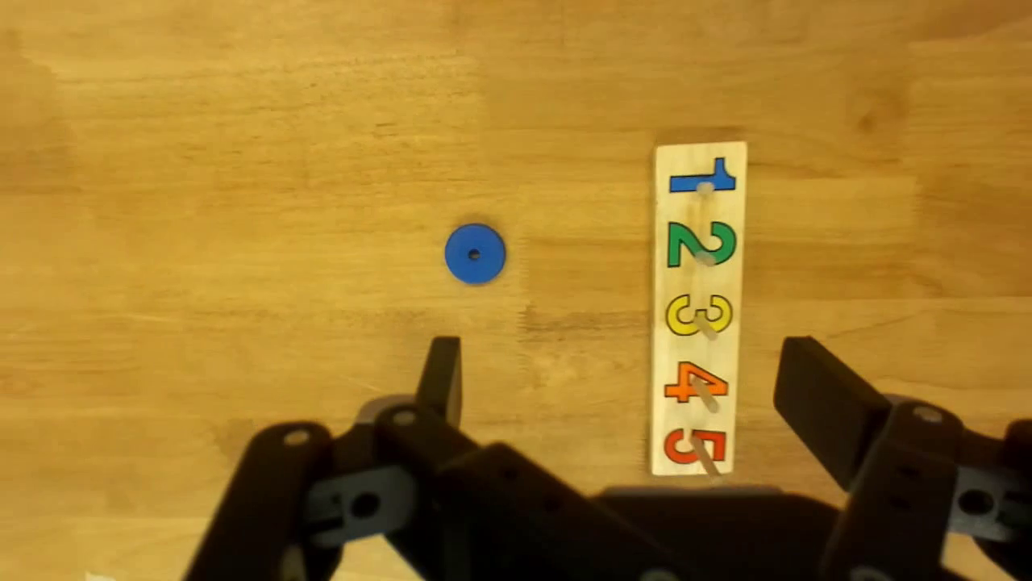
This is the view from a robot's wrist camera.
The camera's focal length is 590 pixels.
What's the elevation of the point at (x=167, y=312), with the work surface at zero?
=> about 0.0in
